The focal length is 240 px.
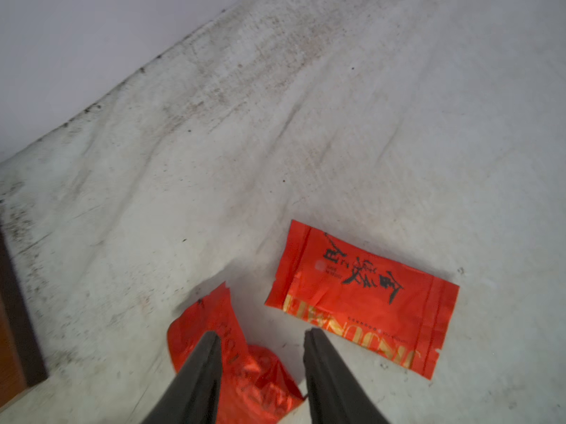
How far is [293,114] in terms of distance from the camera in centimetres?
18.4

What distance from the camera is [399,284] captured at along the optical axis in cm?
15.4

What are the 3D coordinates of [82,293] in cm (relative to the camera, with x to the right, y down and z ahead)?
(-16.6, 6.3, 18.3)

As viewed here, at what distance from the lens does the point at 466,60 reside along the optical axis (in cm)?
17.6

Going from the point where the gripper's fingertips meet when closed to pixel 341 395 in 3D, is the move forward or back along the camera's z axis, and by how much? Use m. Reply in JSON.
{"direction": "back", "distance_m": 0.030}

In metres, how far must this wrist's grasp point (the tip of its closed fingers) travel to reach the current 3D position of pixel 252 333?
0.079

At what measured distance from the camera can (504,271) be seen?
6.26 inches

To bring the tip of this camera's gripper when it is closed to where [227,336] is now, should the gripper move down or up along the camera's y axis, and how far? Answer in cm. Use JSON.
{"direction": "down", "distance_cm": 2.1}

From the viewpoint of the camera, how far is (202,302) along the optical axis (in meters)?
0.160

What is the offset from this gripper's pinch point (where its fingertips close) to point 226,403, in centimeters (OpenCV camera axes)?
(-2.4, 5.5, 4.1)

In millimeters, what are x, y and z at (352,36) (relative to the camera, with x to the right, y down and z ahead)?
(52, -126, 186)

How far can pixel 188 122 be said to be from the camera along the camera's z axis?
191 millimetres

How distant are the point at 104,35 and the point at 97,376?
24.5 cm

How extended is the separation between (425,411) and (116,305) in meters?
0.223

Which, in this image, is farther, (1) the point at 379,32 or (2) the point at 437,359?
(1) the point at 379,32

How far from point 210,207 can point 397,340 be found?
0.149 m

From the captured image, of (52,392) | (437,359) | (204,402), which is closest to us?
(204,402)

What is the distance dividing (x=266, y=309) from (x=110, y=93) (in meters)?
0.224

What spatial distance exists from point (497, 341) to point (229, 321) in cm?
15.9

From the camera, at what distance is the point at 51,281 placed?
18.6 centimetres

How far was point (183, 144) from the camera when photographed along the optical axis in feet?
0.622

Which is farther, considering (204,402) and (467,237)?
(467,237)

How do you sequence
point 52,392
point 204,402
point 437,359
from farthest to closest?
1. point 52,392
2. point 437,359
3. point 204,402

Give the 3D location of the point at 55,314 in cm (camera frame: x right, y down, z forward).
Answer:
(-19.1, 8.0, 18.2)

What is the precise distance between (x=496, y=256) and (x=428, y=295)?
4.8 cm

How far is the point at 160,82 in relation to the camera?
199 millimetres
